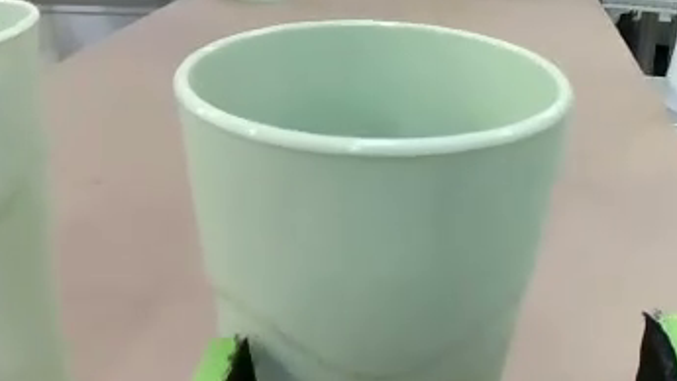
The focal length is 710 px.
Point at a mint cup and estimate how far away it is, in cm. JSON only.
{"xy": [367, 273], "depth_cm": 13.1}
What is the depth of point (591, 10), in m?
0.992
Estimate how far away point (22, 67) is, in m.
0.192
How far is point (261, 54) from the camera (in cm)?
18.4
